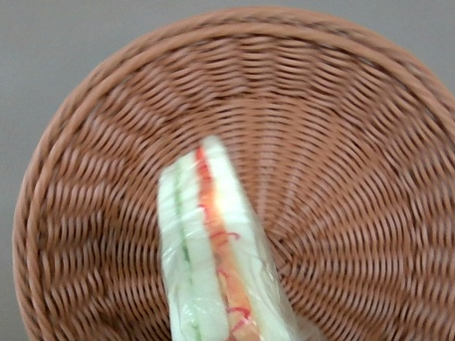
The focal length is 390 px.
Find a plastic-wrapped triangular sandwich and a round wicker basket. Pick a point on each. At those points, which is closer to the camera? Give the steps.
Plastic-wrapped triangular sandwich: at (215, 278), depth ≈ 17.3 cm
Round wicker basket: at (390, 179), depth ≈ 25.7 cm
Depths: 17.3 < 25.7
Closer to the camera: plastic-wrapped triangular sandwich
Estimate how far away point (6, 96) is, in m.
0.27
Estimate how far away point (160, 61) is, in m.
0.22
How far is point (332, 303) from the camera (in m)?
0.27
